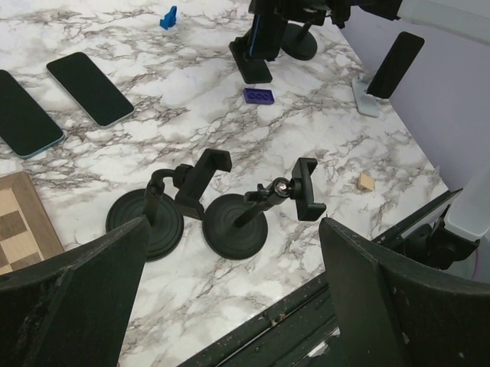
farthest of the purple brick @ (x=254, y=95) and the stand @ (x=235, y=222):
The purple brick.
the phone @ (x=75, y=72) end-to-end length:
5.8 inches.
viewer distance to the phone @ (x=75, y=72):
19.9 inches.
